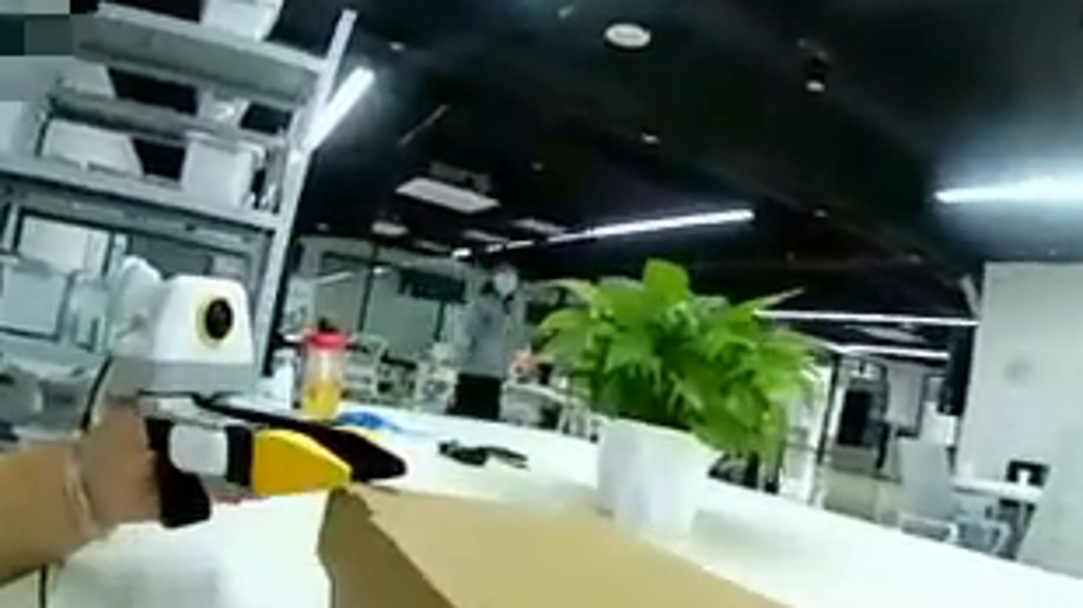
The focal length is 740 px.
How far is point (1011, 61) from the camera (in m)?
2.78
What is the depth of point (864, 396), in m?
5.38
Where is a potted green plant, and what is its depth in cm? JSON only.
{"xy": [696, 375], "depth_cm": 88.2}
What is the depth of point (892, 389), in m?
5.33
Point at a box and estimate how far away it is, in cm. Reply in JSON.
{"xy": [469, 602], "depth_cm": 20.5}
